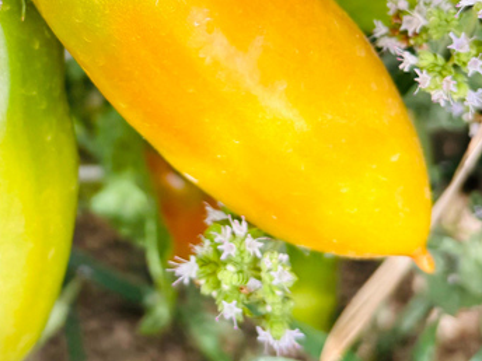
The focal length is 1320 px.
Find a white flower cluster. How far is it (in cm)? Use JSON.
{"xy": [244, 279], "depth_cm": 27.4}
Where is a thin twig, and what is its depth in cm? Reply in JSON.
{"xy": [373, 301], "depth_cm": 31.4}
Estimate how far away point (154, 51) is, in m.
0.271
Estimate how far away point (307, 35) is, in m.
0.272
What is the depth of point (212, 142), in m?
0.276
